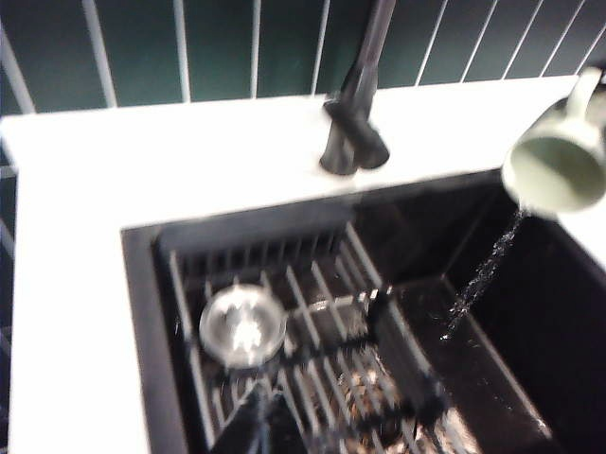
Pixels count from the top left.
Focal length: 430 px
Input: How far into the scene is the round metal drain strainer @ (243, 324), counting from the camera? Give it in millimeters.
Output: Close to 436mm.
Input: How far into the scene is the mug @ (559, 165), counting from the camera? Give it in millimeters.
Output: Close to 400mm.
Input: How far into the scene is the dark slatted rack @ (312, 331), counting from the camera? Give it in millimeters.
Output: Close to 456mm.
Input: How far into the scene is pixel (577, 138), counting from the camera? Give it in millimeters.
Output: Close to 360mm.
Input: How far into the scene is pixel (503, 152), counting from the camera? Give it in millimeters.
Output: Close to 628mm.
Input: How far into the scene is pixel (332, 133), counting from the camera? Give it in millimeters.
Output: Close to 500mm.
